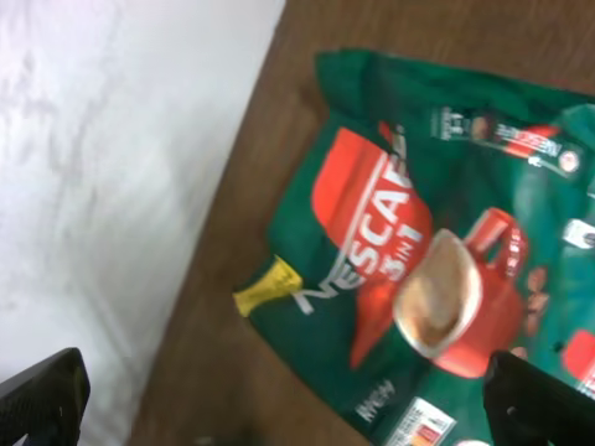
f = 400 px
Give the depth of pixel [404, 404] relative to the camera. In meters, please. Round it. 0.18 m
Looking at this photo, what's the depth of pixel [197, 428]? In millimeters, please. 396 mm
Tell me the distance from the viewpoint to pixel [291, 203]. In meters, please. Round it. 0.27 m
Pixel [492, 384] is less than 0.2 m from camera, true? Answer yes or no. Yes
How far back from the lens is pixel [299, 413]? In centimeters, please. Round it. 32 cm
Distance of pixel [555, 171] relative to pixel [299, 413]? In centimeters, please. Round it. 26 cm
